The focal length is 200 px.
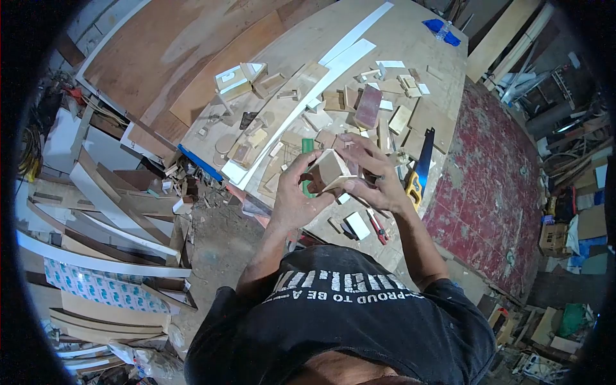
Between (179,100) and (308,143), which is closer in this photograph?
(308,143)

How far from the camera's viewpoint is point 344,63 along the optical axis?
819 mm

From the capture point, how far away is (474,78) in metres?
1.574

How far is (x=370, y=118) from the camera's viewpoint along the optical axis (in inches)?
30.63

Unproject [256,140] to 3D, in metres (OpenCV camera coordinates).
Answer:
(-0.245, -0.229, 0.720)

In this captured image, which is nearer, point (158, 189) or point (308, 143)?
point (308, 143)

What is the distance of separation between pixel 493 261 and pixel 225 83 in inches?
107.15

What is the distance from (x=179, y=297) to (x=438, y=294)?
1856mm

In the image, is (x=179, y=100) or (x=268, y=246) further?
(x=179, y=100)

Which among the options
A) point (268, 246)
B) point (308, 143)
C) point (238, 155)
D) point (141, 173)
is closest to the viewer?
point (268, 246)

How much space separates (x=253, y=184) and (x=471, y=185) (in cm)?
190.7

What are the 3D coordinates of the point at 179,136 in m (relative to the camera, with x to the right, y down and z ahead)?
(-0.993, -0.449, 1.097)

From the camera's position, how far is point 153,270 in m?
1.104

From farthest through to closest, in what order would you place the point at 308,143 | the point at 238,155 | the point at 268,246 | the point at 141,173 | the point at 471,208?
the point at 471,208 → the point at 141,173 → the point at 308,143 → the point at 238,155 → the point at 268,246

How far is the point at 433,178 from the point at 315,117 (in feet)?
1.993

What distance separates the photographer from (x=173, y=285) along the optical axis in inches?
48.27

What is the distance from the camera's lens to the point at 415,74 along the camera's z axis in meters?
0.860

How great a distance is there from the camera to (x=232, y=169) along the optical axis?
725 millimetres

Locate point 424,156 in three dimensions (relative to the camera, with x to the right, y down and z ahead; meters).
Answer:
(0.482, -0.194, 0.797)

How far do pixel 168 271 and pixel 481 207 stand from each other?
2933 millimetres

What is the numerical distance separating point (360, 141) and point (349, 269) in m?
0.231

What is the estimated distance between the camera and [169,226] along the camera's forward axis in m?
1.347

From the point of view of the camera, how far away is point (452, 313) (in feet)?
0.667
